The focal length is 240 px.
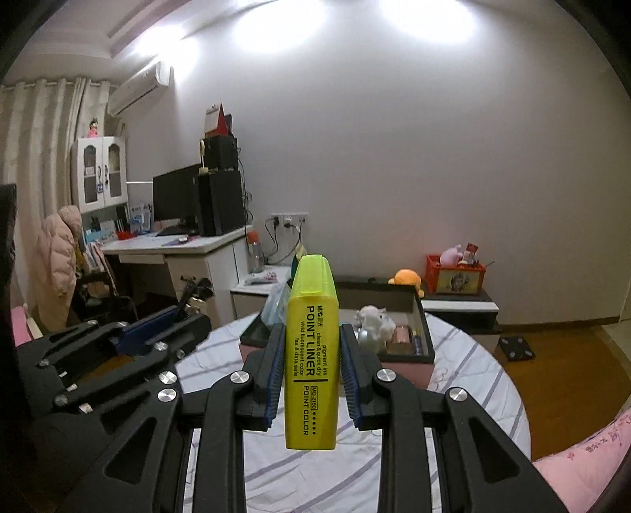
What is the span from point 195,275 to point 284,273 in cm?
53.5

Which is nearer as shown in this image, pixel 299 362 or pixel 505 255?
pixel 299 362

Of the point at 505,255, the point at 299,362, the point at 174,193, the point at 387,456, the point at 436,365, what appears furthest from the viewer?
the point at 174,193

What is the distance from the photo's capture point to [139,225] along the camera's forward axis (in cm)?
178.8

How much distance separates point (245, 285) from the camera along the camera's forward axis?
1.35 m

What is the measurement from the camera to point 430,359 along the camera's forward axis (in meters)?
0.27

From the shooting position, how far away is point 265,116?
130.9 centimetres

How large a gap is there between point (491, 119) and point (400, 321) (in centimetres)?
146.8

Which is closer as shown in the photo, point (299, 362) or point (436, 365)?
point (299, 362)

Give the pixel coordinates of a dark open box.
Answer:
(428, 328)

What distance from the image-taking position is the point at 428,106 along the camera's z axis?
1054 mm

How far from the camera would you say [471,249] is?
1.23 m

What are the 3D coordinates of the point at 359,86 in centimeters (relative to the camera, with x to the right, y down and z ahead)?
(29.1, -108.1, 111.2)

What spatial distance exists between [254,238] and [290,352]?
1.42 m

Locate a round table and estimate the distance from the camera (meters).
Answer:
[473,375], 0.284 meters

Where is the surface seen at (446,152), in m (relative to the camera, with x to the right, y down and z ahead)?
(0.784, -0.680, 1.127)

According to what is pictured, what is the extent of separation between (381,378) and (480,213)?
5.067ft

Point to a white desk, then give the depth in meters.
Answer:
(189, 249), 1.105 meters

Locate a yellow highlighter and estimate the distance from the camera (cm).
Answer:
[312, 355], 10.3 cm

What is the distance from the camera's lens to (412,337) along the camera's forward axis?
343mm

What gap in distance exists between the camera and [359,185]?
1330 millimetres

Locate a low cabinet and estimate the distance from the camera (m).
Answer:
(458, 306), 1.057 m
